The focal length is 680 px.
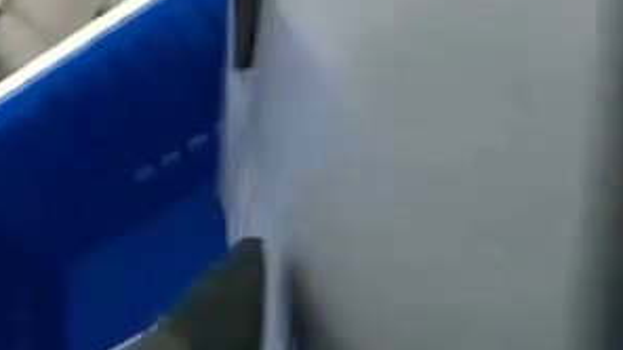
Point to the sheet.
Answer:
(457, 123)

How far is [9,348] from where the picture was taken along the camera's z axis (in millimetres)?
462

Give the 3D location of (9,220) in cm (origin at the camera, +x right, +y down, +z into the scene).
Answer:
(-24.2, 3.6, 52.1)

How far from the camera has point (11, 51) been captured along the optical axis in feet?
11.220

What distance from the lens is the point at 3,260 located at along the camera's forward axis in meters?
0.508

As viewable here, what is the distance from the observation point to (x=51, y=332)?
0.519 meters

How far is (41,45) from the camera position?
10.686 feet

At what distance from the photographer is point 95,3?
10.313 ft

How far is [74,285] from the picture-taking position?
55.8 cm

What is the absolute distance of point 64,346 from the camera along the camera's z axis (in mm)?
523
